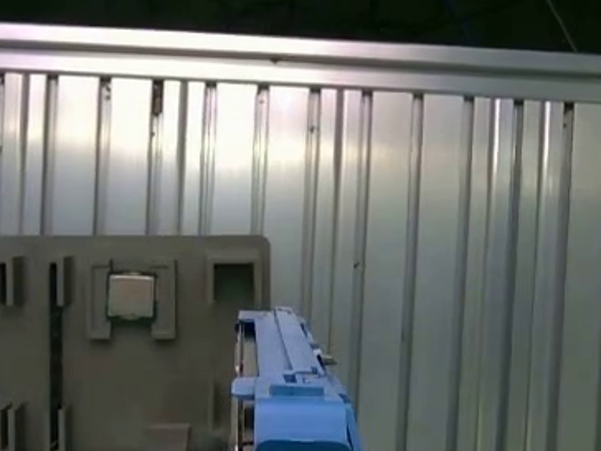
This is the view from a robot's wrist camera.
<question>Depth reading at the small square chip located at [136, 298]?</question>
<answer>Approx. 46.6 centimetres</answer>
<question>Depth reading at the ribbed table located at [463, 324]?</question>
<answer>Approx. 51.9 centimetres</answer>
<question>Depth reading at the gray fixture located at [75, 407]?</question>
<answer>Approx. 47.3 centimetres</answer>
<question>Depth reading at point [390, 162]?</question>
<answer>Approx. 51.2 centimetres</answer>
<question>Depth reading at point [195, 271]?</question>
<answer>Approx. 48.3 centimetres</answer>
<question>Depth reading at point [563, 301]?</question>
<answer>Approx. 53.0 centimetres</answer>
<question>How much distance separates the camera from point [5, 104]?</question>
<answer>Approx. 47.6 centimetres</answer>
